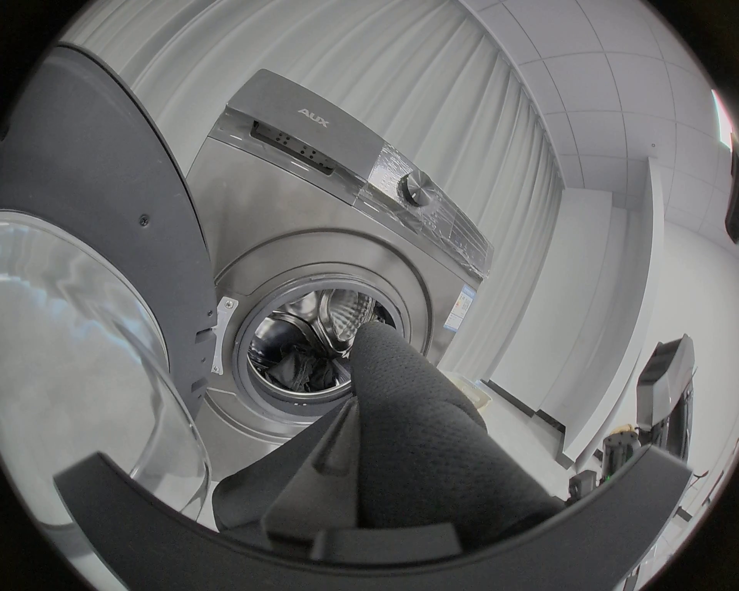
Input: Which of the two, pixel 458,227 or pixel 474,324, is further from the camera?
Output: pixel 474,324
Input: closest to cam between pixel 541,231 and pixel 483,401?
Output: pixel 483,401
Input: Is the camera closer to pixel 239,334 than to pixel 369,289? Reply YES or NO.
Output: YES
Input: Camera distance of pixel 321,367, in metres?
Output: 0.549
